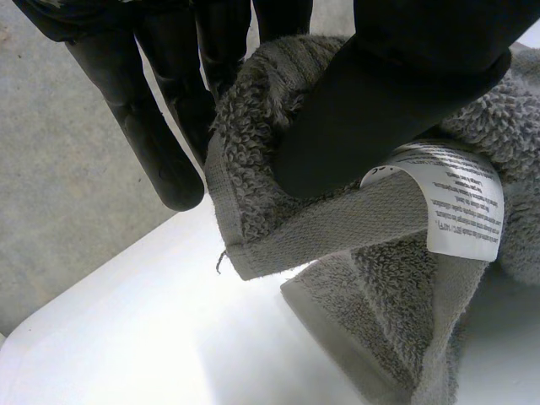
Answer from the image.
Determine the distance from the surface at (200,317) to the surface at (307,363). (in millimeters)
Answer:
173 millimeters or so.
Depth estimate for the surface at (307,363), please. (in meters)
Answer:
Approximately 0.338 meters.
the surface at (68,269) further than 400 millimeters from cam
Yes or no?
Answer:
yes
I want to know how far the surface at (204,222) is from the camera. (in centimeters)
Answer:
Somewhere near 63.6 centimeters.
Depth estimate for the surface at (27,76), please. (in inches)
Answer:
That's 21.9 inches.
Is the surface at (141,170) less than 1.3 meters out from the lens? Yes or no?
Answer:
yes
